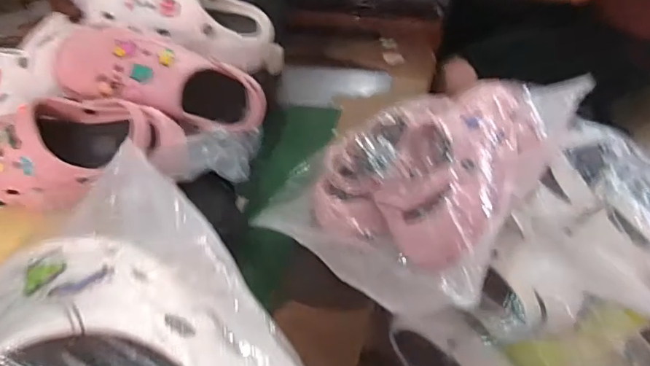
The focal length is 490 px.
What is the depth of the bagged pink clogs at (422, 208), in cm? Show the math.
Edges: (508, 79), (386, 309)
Real size ~ 32.0 cm
Apparent size = sqrt((508 - 386)**2 + (309 - 79)**2) = 260 px
Depth = focal length * real size / apparent size = 490 * 32.0 / 260 = 60.3 cm
